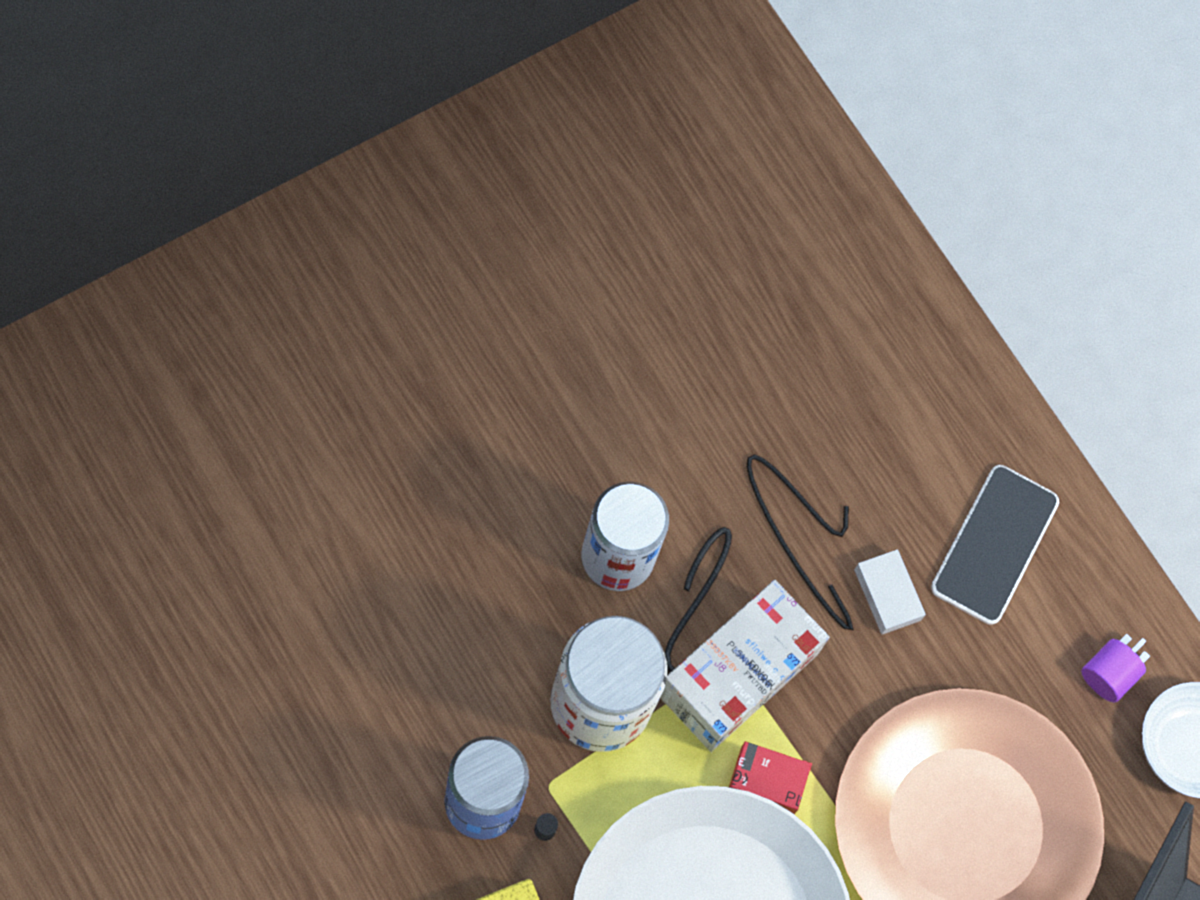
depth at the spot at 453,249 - 8 ft.
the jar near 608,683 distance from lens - 7 ft.
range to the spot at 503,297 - 8 ft.
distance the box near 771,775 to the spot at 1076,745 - 1 ft.
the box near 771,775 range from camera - 7 ft.
